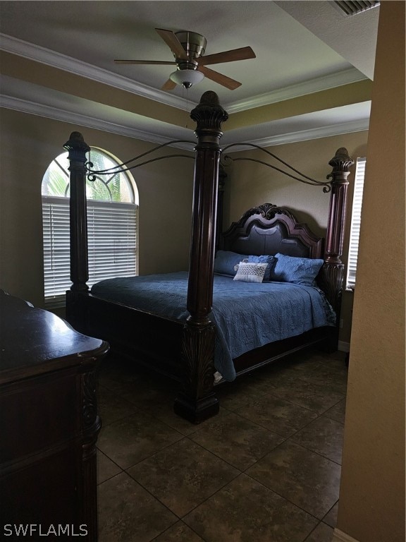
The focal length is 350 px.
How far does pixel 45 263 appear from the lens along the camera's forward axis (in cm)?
404

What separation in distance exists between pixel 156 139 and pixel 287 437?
4033mm

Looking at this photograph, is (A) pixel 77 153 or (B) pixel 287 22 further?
(A) pixel 77 153

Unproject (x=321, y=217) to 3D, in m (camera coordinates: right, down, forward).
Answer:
(1.49, -0.68, 4.43)

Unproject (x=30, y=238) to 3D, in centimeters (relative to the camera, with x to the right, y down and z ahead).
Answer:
(-190, -36, 388)

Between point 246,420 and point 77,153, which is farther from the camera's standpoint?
point 77,153

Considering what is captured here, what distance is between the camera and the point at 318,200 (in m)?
4.43

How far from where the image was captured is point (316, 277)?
4.12m

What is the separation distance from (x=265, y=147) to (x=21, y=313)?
4.25 meters

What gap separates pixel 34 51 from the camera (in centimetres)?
308

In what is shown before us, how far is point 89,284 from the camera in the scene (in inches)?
179

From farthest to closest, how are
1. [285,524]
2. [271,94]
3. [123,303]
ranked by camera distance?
[271,94]
[123,303]
[285,524]

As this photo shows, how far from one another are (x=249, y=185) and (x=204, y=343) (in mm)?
3221

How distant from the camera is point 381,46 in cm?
132

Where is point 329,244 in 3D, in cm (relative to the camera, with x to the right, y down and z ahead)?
(147, -31, 408)

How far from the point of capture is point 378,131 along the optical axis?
1.34 meters

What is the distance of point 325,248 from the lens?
415cm

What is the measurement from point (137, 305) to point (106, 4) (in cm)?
230

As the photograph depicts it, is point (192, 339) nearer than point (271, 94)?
Yes

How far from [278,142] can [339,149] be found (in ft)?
3.44

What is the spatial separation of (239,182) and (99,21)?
2.98m

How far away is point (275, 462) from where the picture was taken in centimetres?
218

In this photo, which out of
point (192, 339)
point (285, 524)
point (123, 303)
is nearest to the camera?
point (285, 524)
